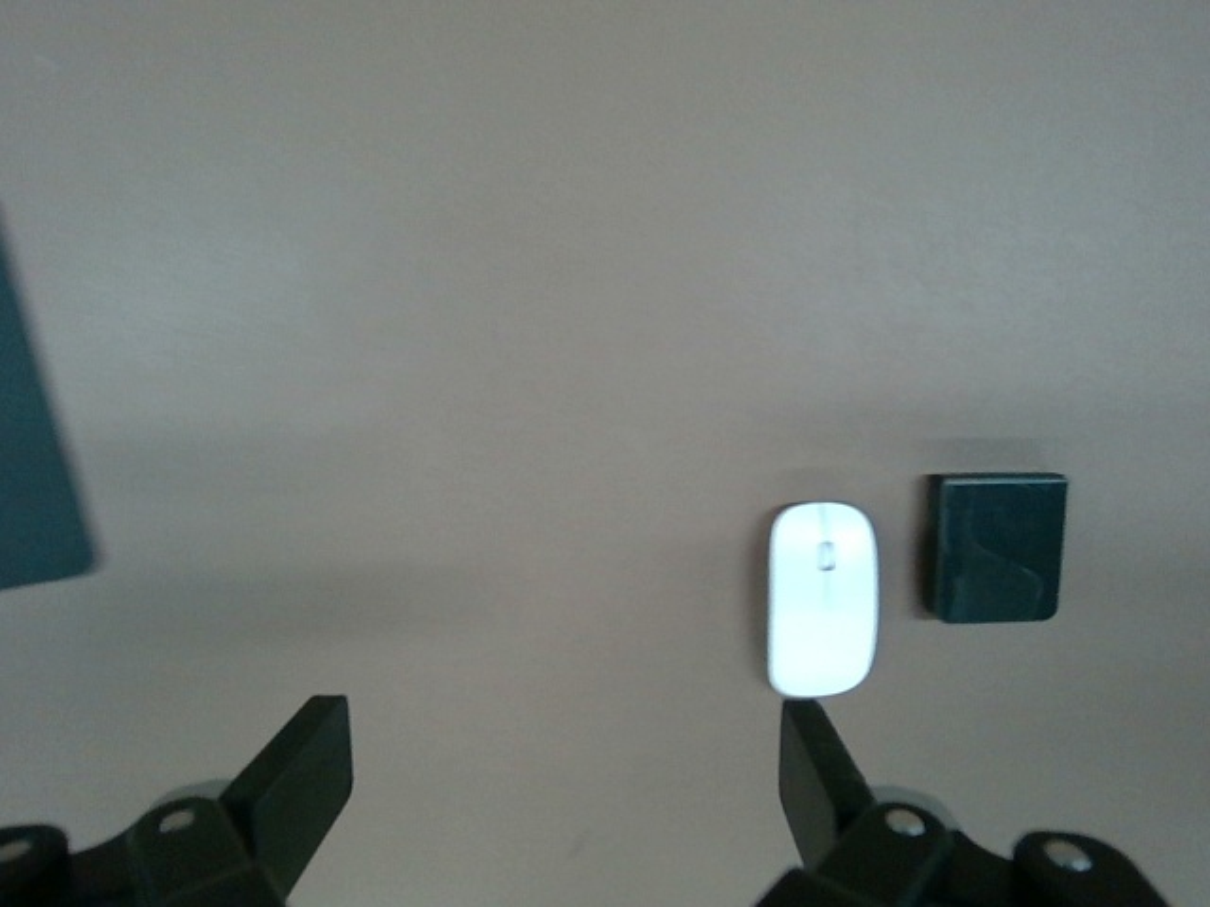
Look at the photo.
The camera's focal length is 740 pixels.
Can the hand, opened 10cm, get around the white mouse at [821, 543]? Answer in JSON.
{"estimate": true}
If you measured the white mouse at [821, 543] with a tape, what would you get along its longest side, in cm? Answer in JSON.
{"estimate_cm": 10.5}
How far into the scene is the white mouse at [821, 543], counting from the camera, in cm? Answer in JSON.
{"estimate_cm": 38.4}
